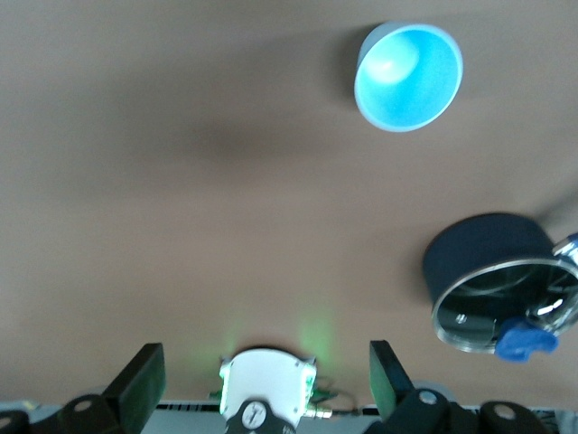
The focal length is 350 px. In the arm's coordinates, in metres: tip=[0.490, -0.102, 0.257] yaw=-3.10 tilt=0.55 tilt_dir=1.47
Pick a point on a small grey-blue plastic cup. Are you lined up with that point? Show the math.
Small grey-blue plastic cup: pixel (410, 63)
Spot straight below the gripper: (299, 120)
Gap right in the image ≈ 0.102 m
Gap up in the image ≈ 0.064 m
Image right, in the arm's axes = (cos(yaw), sin(yaw)) = (cos(-3.10), sin(-3.10)) = (-0.999, -0.042)
Image up, in the arm's axes = (-sin(yaw), cos(yaw)) = (0.042, -0.999)
Move = gap right × image right + gap up × image up = 0.102 × (-0.999, -0.042) + 0.064 × (0.042, -0.999) = (-0.099, -0.068) m
Target = tip + move = (0.490, -0.102) + (-0.099, -0.068) = (0.391, -0.170) m
Distance to move = √((-0.099)² + (-0.068)²) = 0.120 m
Lined up (within 0.02 m)? 0.120 ≥ 0.02, so no
